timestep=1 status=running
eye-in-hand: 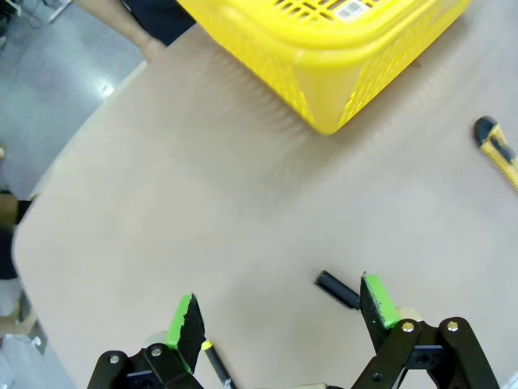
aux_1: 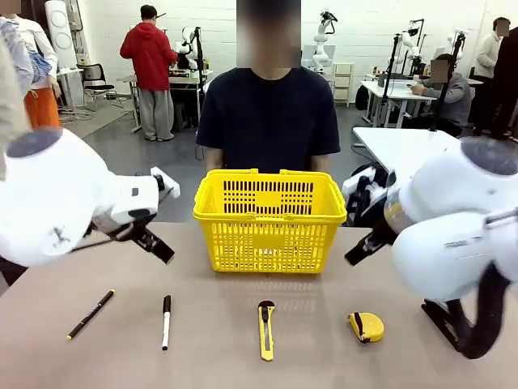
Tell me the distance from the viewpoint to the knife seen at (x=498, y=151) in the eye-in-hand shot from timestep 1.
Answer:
222 mm.
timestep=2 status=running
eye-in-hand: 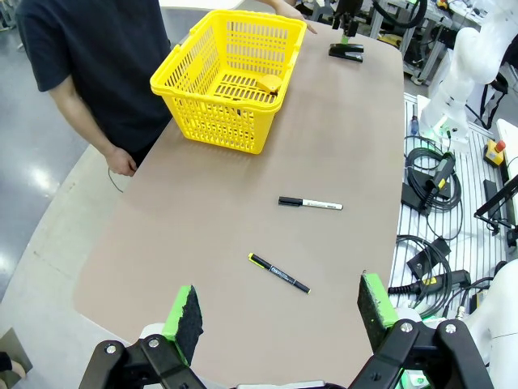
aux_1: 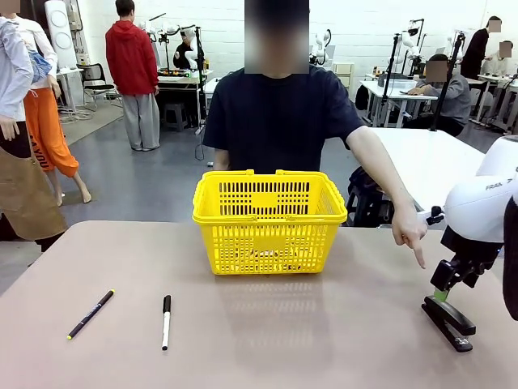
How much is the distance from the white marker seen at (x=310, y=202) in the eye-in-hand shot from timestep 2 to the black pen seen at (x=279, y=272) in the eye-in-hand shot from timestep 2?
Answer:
163 mm.
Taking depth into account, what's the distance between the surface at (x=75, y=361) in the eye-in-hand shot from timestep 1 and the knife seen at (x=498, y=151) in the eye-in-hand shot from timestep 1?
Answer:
570 mm.
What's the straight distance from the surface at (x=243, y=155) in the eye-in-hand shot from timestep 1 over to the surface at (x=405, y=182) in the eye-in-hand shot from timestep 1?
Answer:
159 mm.
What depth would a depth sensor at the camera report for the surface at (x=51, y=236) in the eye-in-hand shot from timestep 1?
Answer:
336 mm.
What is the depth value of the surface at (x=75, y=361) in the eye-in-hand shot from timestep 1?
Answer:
303 mm.
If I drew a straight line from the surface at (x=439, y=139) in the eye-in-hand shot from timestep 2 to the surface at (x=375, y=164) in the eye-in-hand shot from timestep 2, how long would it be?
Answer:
442 mm.
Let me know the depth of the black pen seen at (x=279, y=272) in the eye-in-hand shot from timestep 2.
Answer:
535 mm.
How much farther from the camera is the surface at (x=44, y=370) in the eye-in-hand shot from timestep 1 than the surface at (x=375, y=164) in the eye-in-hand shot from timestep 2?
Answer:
661 mm.
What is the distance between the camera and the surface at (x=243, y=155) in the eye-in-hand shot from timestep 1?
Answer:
287 mm.
